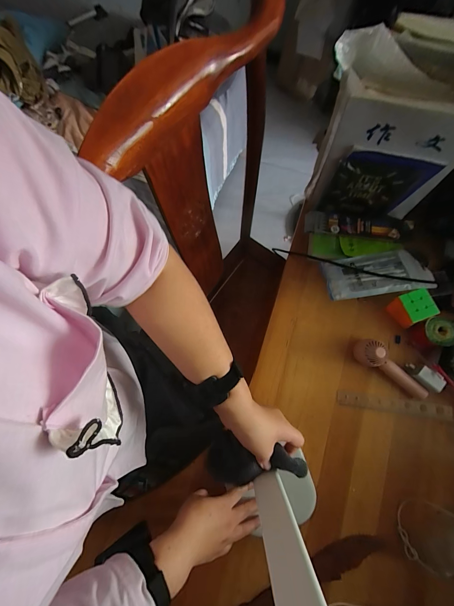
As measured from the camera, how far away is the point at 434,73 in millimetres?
370

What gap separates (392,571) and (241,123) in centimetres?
164.1

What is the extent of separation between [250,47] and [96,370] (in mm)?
456

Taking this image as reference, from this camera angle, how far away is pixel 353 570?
0.48 meters

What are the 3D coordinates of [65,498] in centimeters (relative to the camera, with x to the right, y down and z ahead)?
(-10.0, 12.1, 16.7)

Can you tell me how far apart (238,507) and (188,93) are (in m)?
0.60

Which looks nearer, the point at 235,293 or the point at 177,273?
the point at 177,273

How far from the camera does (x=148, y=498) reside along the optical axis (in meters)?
0.50

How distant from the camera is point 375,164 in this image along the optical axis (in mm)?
444

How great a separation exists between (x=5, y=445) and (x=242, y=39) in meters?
0.50

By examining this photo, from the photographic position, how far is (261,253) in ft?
3.08

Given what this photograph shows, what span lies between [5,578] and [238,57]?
54.9 centimetres

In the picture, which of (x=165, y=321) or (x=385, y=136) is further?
(x=385, y=136)

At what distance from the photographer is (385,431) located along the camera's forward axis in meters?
0.51

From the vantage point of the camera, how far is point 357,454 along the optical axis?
49.8cm

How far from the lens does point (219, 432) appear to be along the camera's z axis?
41.3cm

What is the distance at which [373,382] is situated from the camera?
529mm

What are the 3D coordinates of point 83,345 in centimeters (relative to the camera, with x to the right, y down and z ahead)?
(-10.4, 3.1, 19.6)

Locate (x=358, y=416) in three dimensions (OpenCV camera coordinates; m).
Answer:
(0.253, 0.217, 0.518)

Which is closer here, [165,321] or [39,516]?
[39,516]

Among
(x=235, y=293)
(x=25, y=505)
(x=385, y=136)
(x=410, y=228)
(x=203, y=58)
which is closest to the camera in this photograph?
(x=25, y=505)

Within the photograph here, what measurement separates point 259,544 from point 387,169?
0.69 meters

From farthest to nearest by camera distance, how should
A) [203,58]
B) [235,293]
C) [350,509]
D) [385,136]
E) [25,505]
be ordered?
[235,293] → [350,509] → [385,136] → [203,58] → [25,505]
